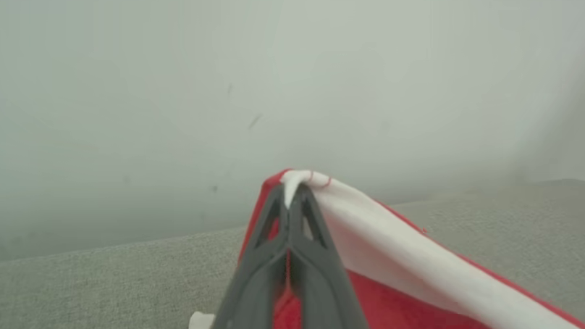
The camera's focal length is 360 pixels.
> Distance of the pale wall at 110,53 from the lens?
9.3 in
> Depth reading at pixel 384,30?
12.6 in
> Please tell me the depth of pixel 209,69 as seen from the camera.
10.8 in
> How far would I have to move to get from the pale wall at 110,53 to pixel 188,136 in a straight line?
3.6 in
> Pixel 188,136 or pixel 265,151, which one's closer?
pixel 188,136
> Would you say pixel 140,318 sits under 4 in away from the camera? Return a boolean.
false
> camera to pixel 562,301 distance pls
9.9 in
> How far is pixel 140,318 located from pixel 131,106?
6.1 in
